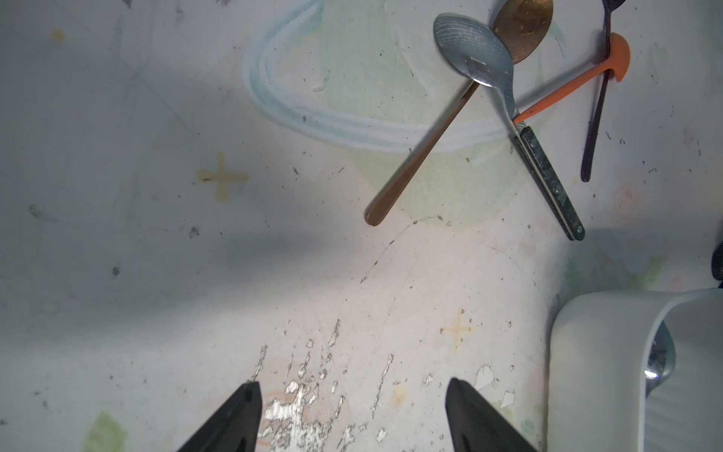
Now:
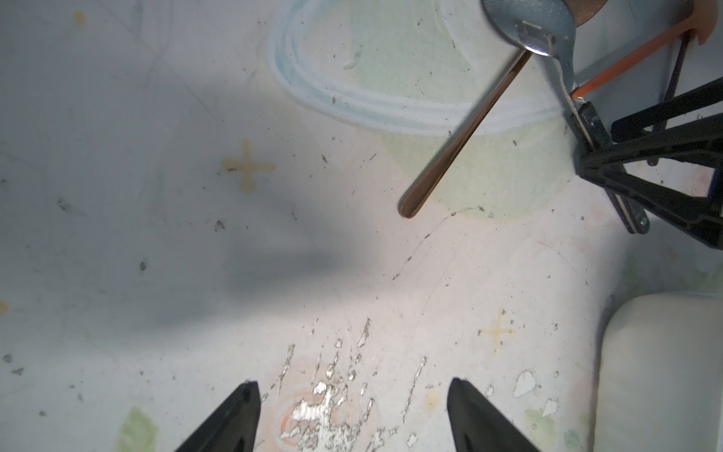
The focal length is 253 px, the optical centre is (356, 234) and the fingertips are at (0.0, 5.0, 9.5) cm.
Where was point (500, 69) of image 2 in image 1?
[453, 96]
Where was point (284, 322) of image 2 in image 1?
[257, 324]
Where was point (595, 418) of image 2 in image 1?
[547, 407]
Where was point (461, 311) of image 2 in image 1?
[424, 311]
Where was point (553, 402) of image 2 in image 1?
[510, 393]
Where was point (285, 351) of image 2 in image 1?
[258, 352]
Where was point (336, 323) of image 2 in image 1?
[307, 324]
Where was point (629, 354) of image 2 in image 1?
[573, 347]
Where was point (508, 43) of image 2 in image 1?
[459, 74]
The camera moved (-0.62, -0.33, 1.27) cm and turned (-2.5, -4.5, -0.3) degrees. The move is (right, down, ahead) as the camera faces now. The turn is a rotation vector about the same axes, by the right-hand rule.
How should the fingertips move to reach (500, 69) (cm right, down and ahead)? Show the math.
Same point in image 1: (453, 96)
Lens distortion: small
Without the rotation = (453, 96) rotated by (2.5, 4.5, 0.3) degrees = (480, 77)
Disparity in x = 480 - 500 = -20 px
Pixels from centre = 480 - 356 = 124 px
Depth = (focal length × move right - pixels from centre × move ahead) / disparity = (253 × (-0.62) - 124 × 1.27) / (-20) = (-156.86 - 157.48) / (-20) = -314.34 / (-20) = 15.7 cm
Right of the camera ≈ 9.0 cm
Down from the camera ≈ -9.6 cm
From the fingertips = (right, down, depth) - fingertips = (9.0, -9.6, 15.7) - (0.0, 5.0, 9.5) = (9.0, -14.6, 6.2) cm
Between the fingers? no
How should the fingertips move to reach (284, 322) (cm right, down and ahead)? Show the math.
Same point in image 1: (257, 324)
Lens distortion: small
Without the rotation = (257, 324) rotated by (2.5, 4.5, 0.3) degrees = (280, 309)
Disparity in y = 309 - 322 = -13 px
Pixels from centre = 309 - 234 = 75 px
Depth = (focal length × move down - pixels from centre × move ahead) / disparity = (253 × (-0.33) - 75 × 1.27) / (-13) = (-83.49 - 95.25) / (-13) = -178.74 / (-13) = 13.7 cm
Right of the camera ≈ -3.9 cm
Down from the camera ≈ 4.5 cm
From the fingertips = (right, down, depth) - fingertips = (-3.9, 4.5, 13.7) - (0.0, 5.0, 9.5) = (-3.9, -0.5, 4.2) cm
Between the fingers? no
